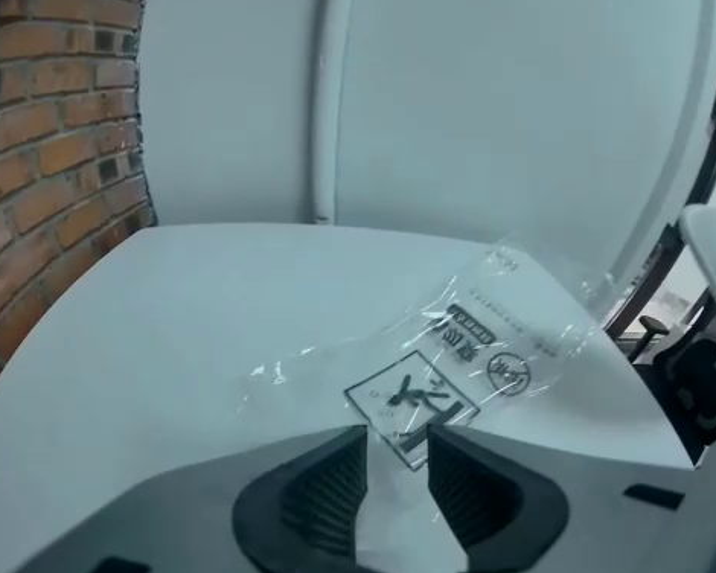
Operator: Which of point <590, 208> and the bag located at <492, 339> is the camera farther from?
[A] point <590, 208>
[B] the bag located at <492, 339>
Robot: [A]
